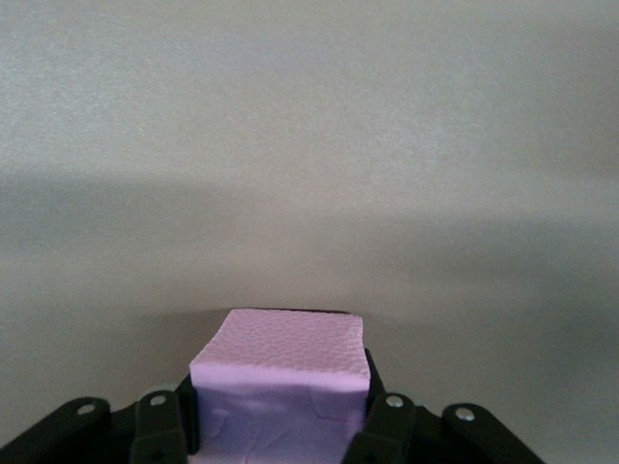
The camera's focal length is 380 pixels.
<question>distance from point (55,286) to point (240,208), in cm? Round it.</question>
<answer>9cm.</answer>
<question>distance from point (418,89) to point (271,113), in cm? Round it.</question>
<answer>7cm.</answer>
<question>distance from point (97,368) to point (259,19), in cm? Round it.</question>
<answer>17cm.</answer>
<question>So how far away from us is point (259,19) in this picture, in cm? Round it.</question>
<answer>15cm.</answer>
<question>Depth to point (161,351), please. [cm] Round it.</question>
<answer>17cm.</answer>
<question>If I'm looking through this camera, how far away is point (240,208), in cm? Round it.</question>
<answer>17cm.</answer>
